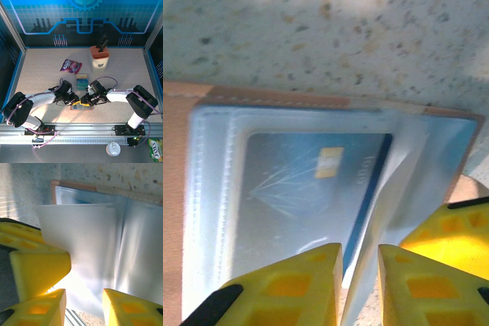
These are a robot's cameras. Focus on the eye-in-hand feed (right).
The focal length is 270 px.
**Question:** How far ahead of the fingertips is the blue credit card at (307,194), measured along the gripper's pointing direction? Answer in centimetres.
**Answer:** 1.4

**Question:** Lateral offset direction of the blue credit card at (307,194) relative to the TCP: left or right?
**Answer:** left

